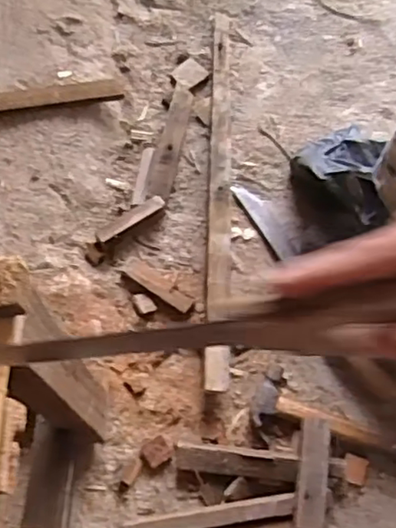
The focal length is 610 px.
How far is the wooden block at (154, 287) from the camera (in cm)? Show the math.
Edges: (126, 263), (192, 308)
Real size: about 10.9 cm
Size in pixels = sqrt((192 - 126)^2 + (308 - 263)^2) = 80 px
Depth = focal length * real size / size in pixels = 610 * 10.9 / 80 = 83.1 cm
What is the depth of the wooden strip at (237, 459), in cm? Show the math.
Edges: (174, 455), (298, 468)
Real size: about 15.1 cm
Size in pixels = sqrt((298 - 174)^2 + (468 - 455)^2) = 125 px
Depth = focal length * real size / size in pixels = 610 * 15.1 / 125 = 73.7 cm
